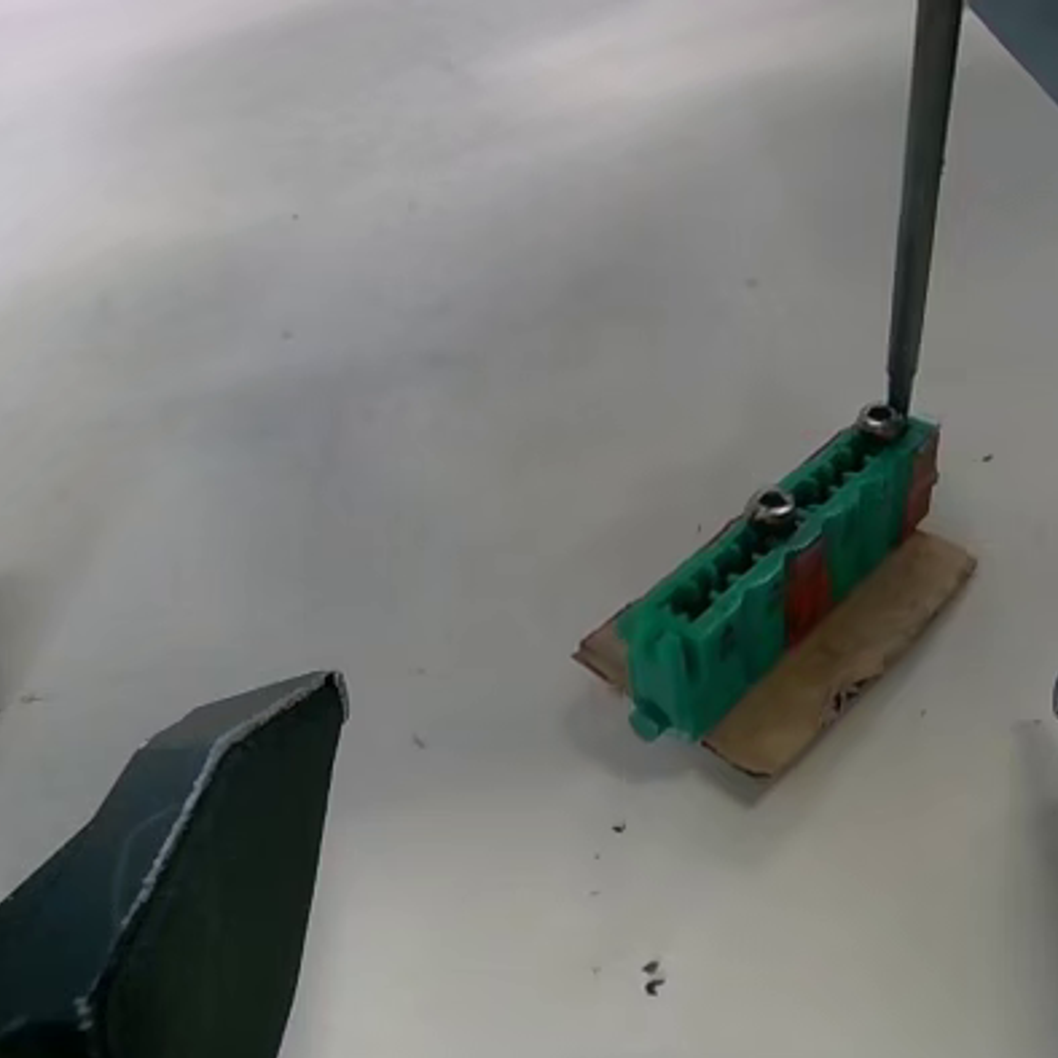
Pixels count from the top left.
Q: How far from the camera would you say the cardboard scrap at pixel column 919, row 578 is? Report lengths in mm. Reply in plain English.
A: The cardboard scrap at pixel column 919, row 578 appears at a camera distance of 126 millimeters.
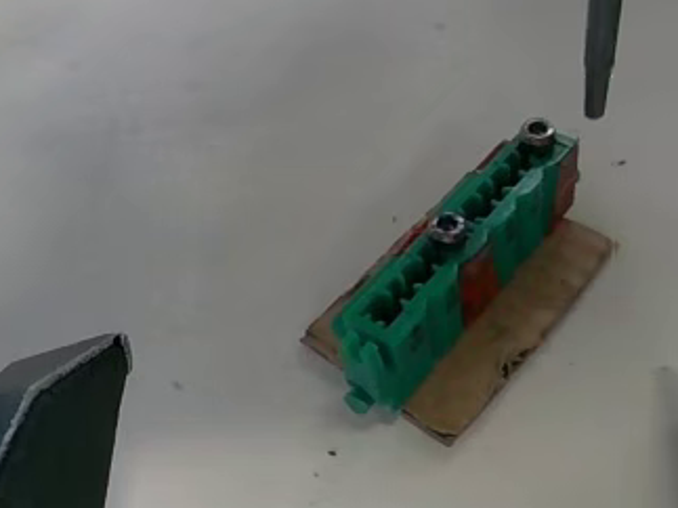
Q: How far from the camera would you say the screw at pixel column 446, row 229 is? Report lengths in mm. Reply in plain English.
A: The screw at pixel column 446, row 229 appears at a camera distance of 107 millimeters.
